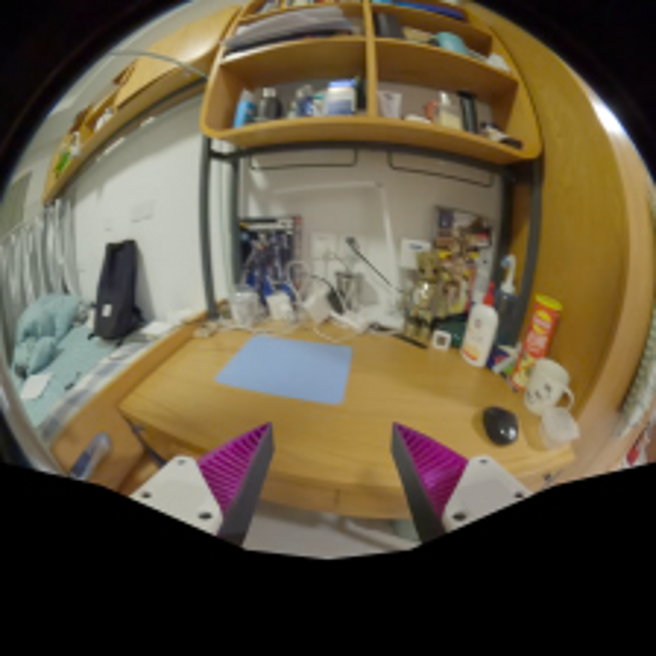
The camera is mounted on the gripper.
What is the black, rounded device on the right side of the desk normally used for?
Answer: It is a computer mouse, used to move a pointer and click on things on a screen.
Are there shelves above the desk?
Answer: Yes, wooden ones.
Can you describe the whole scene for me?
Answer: This is a small room seen through a wide, round lens, with a wooden desk under shelves full of assorted items. Cables, bottles, a mug and other things sit around the back and right side of the desk, with a blue mat on its surface. To the left is what looks like a bed with a dark bag on it, and two gripper fingers with magenta ridges reach in from the bottom.
How far from the orange container at (540, 323) is the wooden desk at (338, 440)?
Answer: 456 mm
From the camera's point of view, which is nearer: the wooden desk at (338, 440) or the light blue mat at (288, 367)?
Answer: the wooden desk
